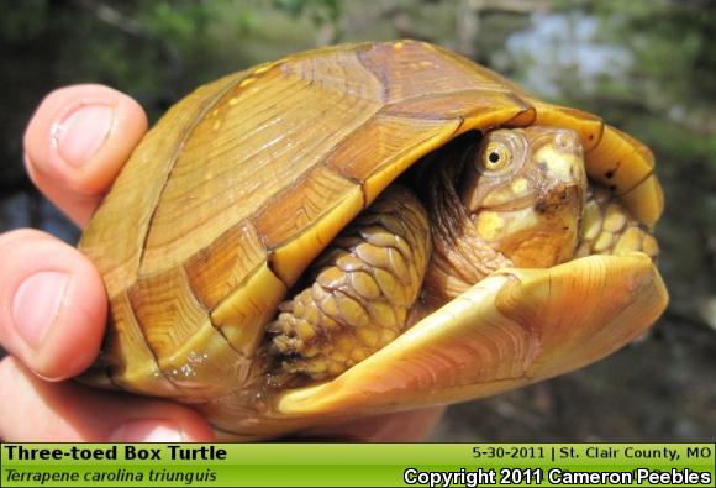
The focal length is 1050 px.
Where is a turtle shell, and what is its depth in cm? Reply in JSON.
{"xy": [288, 194], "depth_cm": 21.0}
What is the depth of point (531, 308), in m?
0.203
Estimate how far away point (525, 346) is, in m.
0.215
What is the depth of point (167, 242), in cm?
22.6
